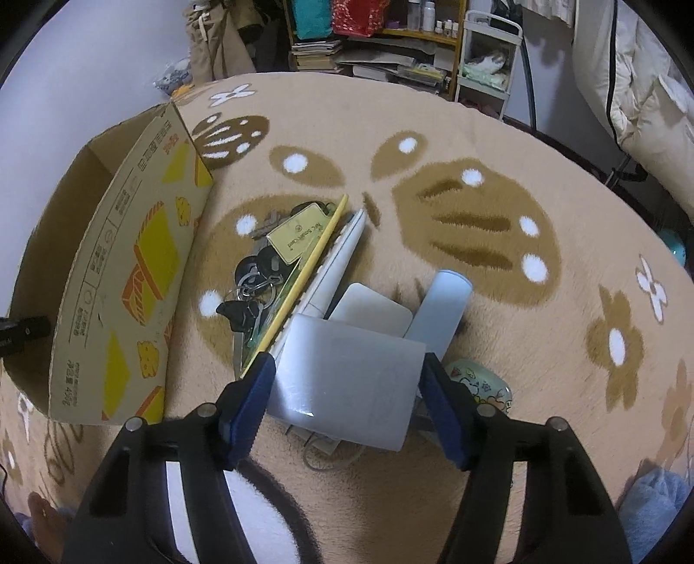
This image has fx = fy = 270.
How far into the scene is the box at (117, 277), counting from the camera?
1. 12 cm 2. 4 cm 3. 7 cm
Answer: 1
How far into the scene is the slab at (347, 382), counting from the camera?
1. 10 cm 2. 15 cm
Answer: 1
How far into the scene is the gold tag at (299, 236), counting from the camera?
1. 20 cm 2. 41 cm
Answer: 1
How far into the scene is the pale tube at (443, 313), counting from the camera?
1. 16 cm 2. 4 cm 3. 30 cm 4. 8 cm
Answer: 1
How far into the scene is the painted dish at (482, 385), counting from the camera?
1. 13 cm 2. 5 cm 3. 8 cm
Answer: 1
How far into the scene is the keys at (252, 281), counting from the camera?
1. 35 cm 2. 19 cm
Answer: 2
whats closer to the camera the white bar at (340, 260) or the flowered rug at (476, 130)
1. the white bar 2. the flowered rug
Answer: 1
how much further back is the surface at (527, 201) compared to the yellow ruler at (304, 277)
1. 6 cm 2. 11 cm 3. 3 cm 4. 2 cm
Answer: 1
